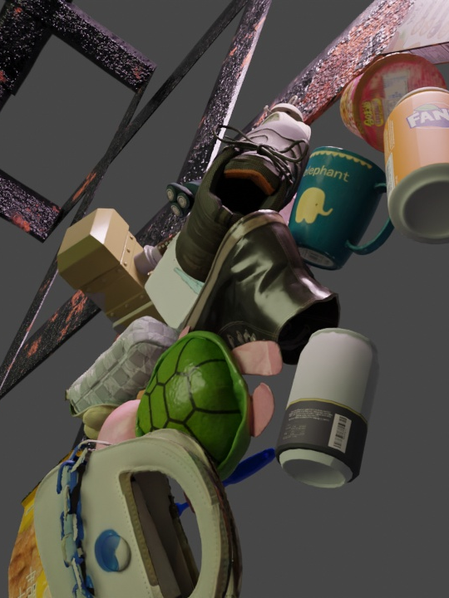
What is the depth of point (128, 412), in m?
0.667
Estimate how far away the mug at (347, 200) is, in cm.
76.0
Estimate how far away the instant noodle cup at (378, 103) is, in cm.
79.7
